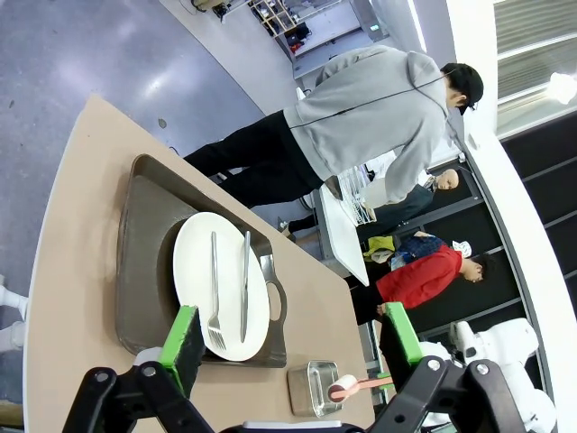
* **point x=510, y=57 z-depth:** 280 centimetres
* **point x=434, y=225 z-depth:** 404 centimetres
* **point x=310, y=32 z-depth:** 463 centimetres
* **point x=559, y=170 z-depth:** 323 centimetres
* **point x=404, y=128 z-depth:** 107 centimetres
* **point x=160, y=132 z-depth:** 171 centimetres
